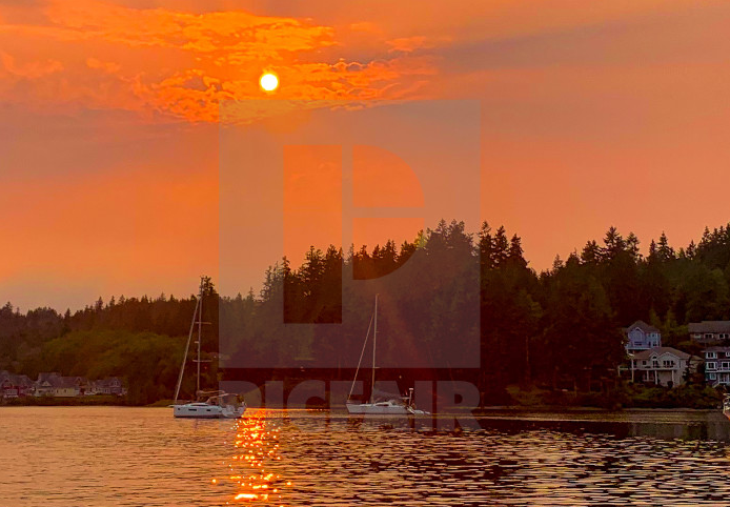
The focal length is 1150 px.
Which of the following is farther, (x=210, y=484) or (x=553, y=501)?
(x=210, y=484)

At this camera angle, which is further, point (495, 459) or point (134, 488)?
point (495, 459)

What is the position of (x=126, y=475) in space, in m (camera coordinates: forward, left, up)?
(60.40, 12.50, -11.67)

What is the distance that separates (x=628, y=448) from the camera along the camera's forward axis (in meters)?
80.3

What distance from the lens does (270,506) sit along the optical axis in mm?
45637

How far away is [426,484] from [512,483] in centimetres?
408

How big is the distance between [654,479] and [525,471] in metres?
6.95

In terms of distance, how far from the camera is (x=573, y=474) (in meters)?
58.8

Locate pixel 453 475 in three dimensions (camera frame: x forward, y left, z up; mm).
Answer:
(58892, -4521, -11336)

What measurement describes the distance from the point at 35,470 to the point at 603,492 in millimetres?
32586

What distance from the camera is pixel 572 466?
64189 millimetres

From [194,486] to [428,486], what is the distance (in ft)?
36.6

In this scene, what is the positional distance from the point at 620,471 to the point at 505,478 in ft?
24.2

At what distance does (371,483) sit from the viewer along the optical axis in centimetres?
5466

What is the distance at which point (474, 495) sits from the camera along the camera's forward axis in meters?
49.0

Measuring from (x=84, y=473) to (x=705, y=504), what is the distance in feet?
107

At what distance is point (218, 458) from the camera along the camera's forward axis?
75698mm

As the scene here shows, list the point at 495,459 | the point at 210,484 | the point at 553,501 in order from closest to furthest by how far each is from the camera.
the point at 553,501, the point at 210,484, the point at 495,459

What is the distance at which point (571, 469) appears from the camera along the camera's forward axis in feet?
204

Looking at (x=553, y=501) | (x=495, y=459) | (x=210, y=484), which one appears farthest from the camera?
(x=495, y=459)

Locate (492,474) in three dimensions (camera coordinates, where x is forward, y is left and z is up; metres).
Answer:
(58.82, -6.49, -11.26)

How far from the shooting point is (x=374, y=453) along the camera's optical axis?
75948mm

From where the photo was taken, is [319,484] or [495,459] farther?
[495,459]
